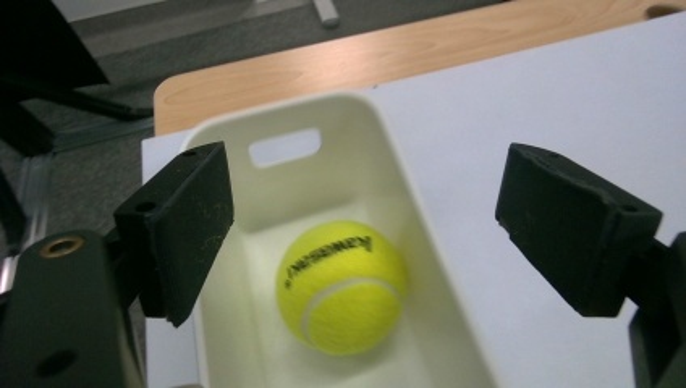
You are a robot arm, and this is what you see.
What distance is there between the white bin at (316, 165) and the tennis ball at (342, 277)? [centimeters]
Around 8 cm
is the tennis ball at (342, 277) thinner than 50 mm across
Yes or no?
No
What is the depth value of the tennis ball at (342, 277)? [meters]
Around 0.16 m
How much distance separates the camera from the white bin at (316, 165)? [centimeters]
Around 22 cm
